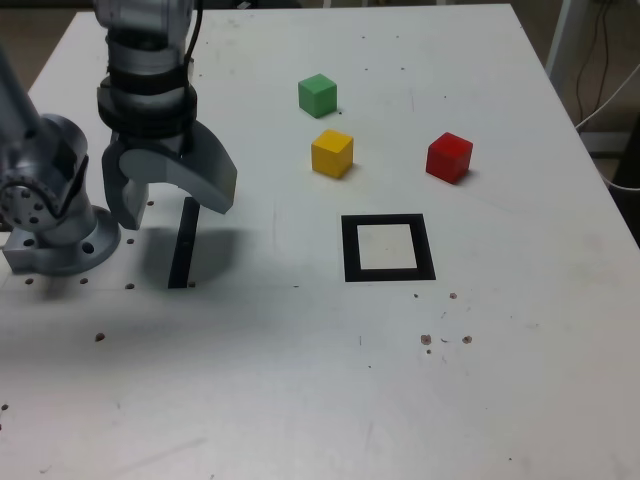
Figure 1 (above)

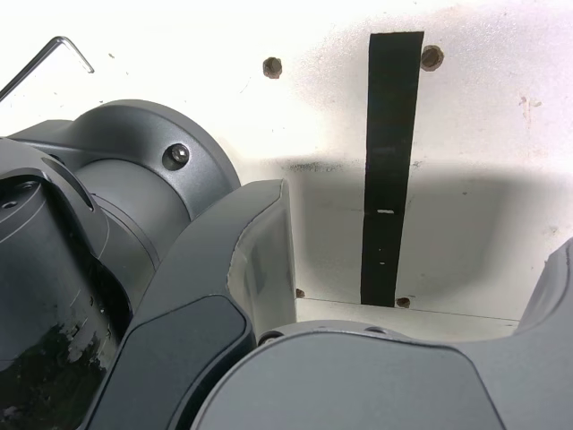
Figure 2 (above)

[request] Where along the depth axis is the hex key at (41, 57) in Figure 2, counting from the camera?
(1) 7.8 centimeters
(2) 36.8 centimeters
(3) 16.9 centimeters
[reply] (3)
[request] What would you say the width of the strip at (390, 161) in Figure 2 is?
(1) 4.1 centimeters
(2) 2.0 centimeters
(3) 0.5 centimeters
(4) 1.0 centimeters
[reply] (2)
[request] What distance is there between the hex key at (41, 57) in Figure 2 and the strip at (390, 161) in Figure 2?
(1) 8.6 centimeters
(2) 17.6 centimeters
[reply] (2)
